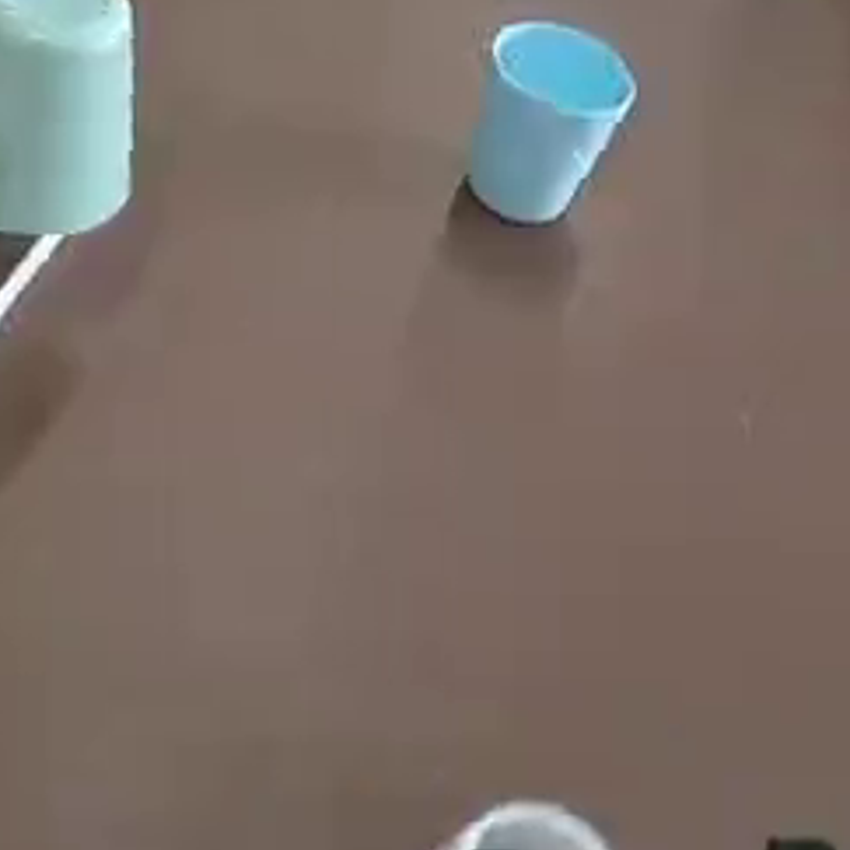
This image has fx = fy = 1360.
End to end, the blue ceramic cup seen at (557,96) spans about 10.5 cm.
From the image, the width of the blue ceramic cup seen at (557,96) is estimated at 6.6 cm.
